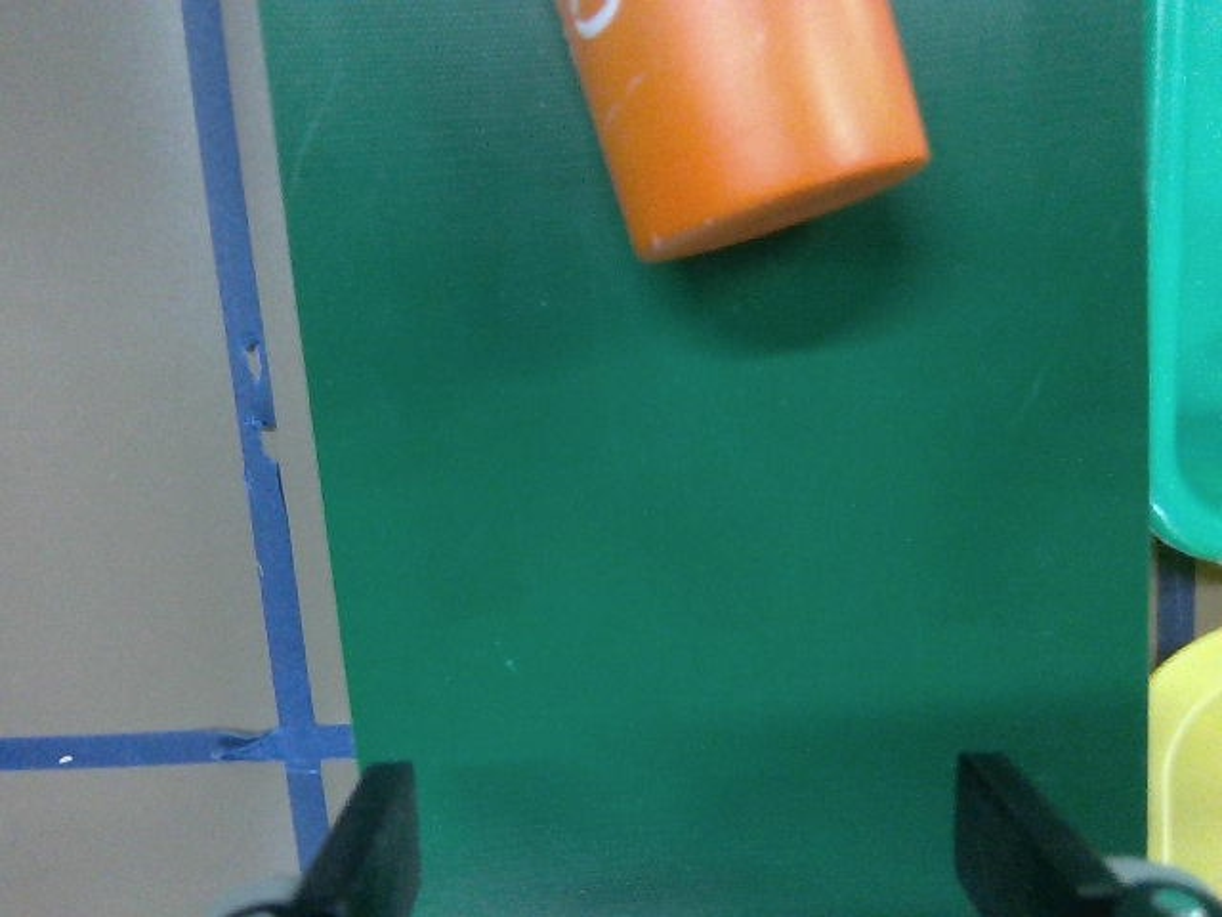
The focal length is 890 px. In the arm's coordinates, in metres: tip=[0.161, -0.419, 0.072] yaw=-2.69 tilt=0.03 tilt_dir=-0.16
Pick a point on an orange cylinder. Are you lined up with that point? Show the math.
Orange cylinder: at (753, 115)
Where the gripper would land: (677, 754)
Error right in the picture ≈ 0.010 m
Error up in the picture ≈ 0.107 m
Picture right, in the arm's axes = (cos(yaw), sin(yaw)) = (cos(-2.69), sin(-2.69)) = (-0.900, -0.436)
Picture up, in the arm's axes = (-sin(yaw), cos(yaw)) = (0.436, -0.900)
Move = error right × picture right + error up × picture up = 0.010 × (-0.900, -0.436) + 0.107 × (0.436, -0.900) = (0.038, -0.101) m
New position = tip + move = (0.161, -0.419) + (0.038, -0.101) = (0.199, -0.520) m
Length of the move = √(0.038² + (-0.101)²) = 0.108 m
Lined up (within 0.02 m)? 0.108 ≥ 0.02, so no
